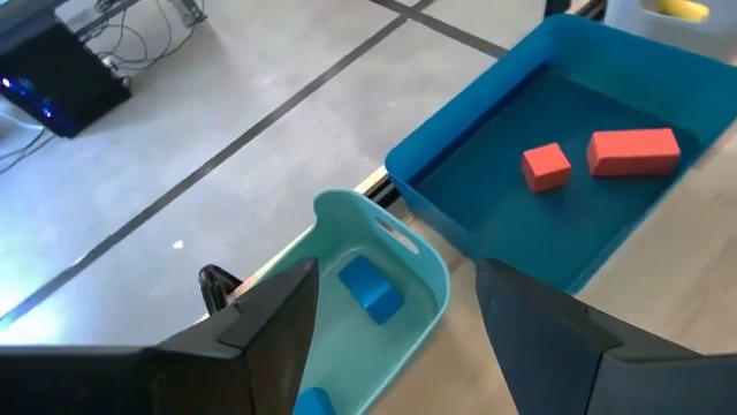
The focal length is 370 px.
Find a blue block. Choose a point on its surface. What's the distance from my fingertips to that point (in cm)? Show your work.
Where the fingertips would meet: pixel (405, 276), depth: about 11.0 cm
Blue block: pixel (371, 286), depth: about 32.2 cm
Ahead = object depth - fingertip depth = 32.2 - 11.0 = 21.2 cm
Right of the fingertips: about -1.0 cm
Down from the fingertips: about 4.6 cm
Distance = sqrt(ahead^2 + right^2 + down^2) = sqrt(21.2^2 + (-1.0)^2 + 4.6^2) = 21.7 cm
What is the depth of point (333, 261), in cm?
36.1
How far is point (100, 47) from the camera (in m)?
2.454
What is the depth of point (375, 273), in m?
0.330
